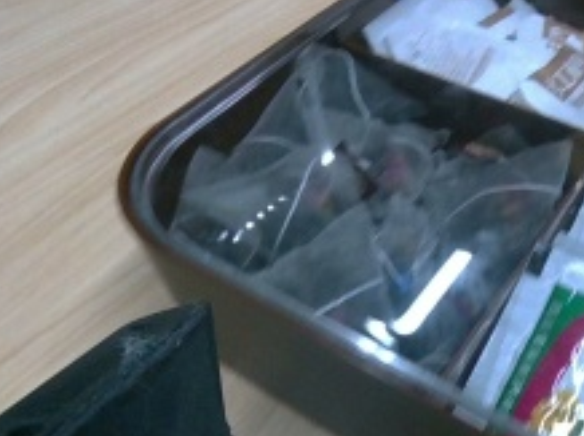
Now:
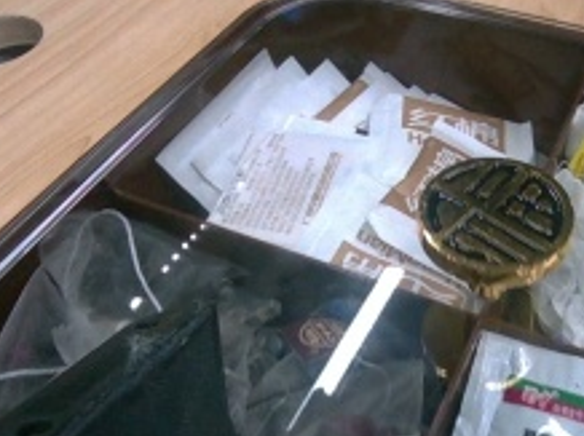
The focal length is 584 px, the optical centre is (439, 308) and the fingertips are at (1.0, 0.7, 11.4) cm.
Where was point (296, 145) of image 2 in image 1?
[459, 41]
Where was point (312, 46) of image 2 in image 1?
out of view
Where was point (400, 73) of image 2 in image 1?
[540, 5]
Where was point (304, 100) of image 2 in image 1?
[464, 14]
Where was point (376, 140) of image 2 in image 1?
[521, 45]
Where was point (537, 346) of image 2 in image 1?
out of view
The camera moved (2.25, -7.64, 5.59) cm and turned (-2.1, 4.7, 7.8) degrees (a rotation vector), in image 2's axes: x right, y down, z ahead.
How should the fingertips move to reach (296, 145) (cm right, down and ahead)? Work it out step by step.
Match in image 1: (459, 41)
Lens distortion: small
With the camera's turn undone = (459, 41) rotated by (2.1, -4.7, -7.8) degrees = (372, 17)
Disparity in y = 17 - 145 = -128 px
Pixels from centre = 17 - 308 = -291 px
Depth = (focal length · move down - pixels from centre · move ahead) / disparity = (584 · (-7.64) - (-291) · 5.59) / (-128) = (-4461.76 - (-1626.69)) / (-128) = -2835.07 / (-128) = 22.1 cm
Right of the camera = (x - centre x) · depth / focal length = (296 - 439) · 22.1 / 584 = -5.4 cm
Down from the camera = (y - centre y) · depth / focal length = (145 - 308) · 22.1 / 584 = -6.2 cm
Offset = (right, down, depth) - fingertips = (-5.4, -6.2, 22.1) - (1.0, 0.7, 11.4) = (-6.4, -6.9, 10.7) cm
Would the fingertips close on that exact spot? no
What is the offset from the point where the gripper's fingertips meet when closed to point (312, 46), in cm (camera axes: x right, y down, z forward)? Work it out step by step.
Match in image 1: out of view, so can't triangulate
Depth ≈ 23.9 cm
Right of the camera = (x - centre x) · depth / focal length = (312 - 439) · 23.9 / 584 = -5.2 cm
Down from the camera = (y - centre y) · depth / focal length = (46 - 308) · 23.9 / 584 = -10.7 cm
Offset = (right, down, depth) - fingertips = (-5.2, -10.7, 23.9) - (1.0, 0.7, 11.4) = (-6.2, -11.4, 12.5) cm
Would the fingertips close on that exact spot? no
